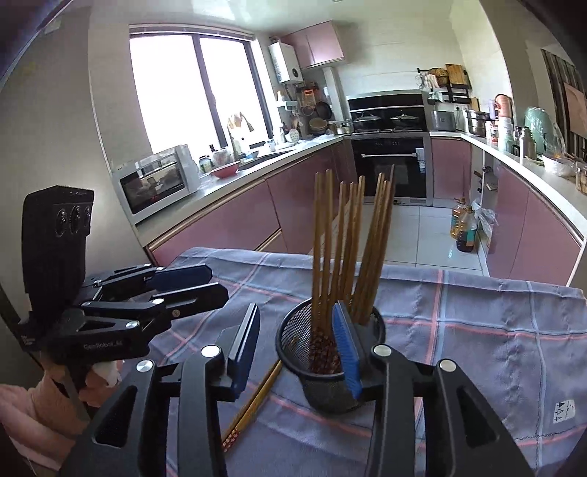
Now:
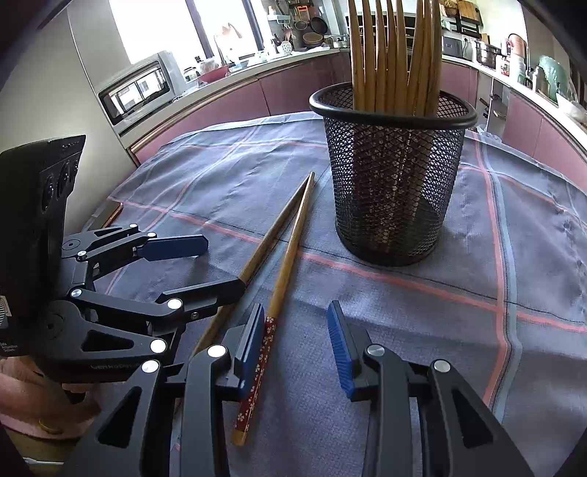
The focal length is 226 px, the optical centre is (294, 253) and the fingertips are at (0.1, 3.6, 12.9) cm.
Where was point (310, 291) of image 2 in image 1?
[280, 424]
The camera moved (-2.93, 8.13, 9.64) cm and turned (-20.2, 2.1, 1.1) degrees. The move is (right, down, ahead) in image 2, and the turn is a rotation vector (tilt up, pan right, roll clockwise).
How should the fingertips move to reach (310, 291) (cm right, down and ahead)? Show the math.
Same point in image 1: (280, 424)
Lens distortion: too large to triangulate
Estimated depth ≈ 14.0 cm
Right of the camera = (x - centre x) × depth / focal length = (310 - 294) × 14.0 / 226 = 1.0 cm
Down from the camera = (y - centre y) × depth / focal length = (291 - 253) × 14.0 / 226 = 2.4 cm
From the fingertips = (right, down, depth) - fingertips = (1.0, 2.4, 14.0) - (0.1, 3.6, 12.9) = (0.9, -1.2, 1.1) cm
Between the fingers? maybe
